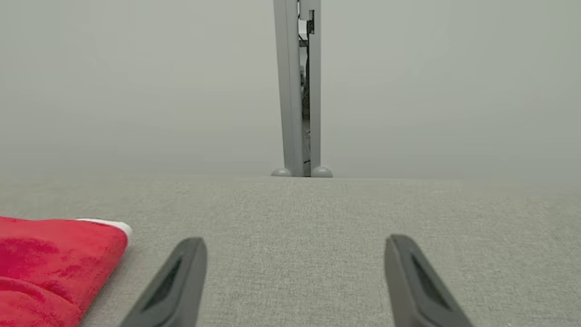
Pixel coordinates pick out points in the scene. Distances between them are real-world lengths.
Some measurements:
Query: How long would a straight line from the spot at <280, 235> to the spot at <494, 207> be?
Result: Around 8.3 inches
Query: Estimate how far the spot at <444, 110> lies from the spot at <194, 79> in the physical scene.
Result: Around 16.4 inches
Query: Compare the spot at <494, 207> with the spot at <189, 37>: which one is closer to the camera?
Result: The spot at <494, 207>
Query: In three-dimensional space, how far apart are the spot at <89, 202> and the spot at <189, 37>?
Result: Around 14.6 inches
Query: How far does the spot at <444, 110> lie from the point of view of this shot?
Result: Around 29.0 inches
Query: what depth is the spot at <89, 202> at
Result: Around 17.8 inches
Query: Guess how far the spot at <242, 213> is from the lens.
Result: Around 16.4 inches
